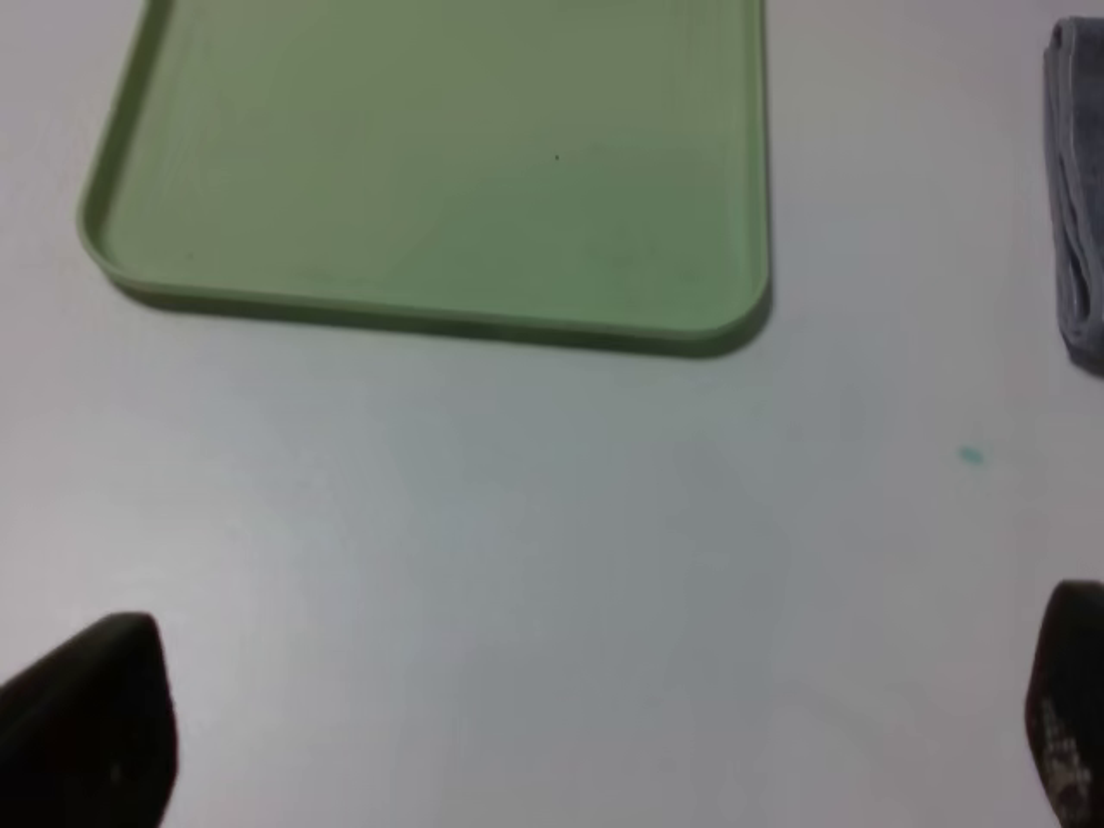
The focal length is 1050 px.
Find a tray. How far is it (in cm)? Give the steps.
Location: (430, 173)
Edge pixels: (92, 178), (768, 178)
Span in the image = 768 - 92 = 676 px
Physical span ≈ 27.3 cm
Depth = focal length × physical span / span in the image = 1050 × 27.3 / 676 = 42.4 cm
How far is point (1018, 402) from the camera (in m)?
0.41
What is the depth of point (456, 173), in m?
0.44
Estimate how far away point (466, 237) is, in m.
0.42
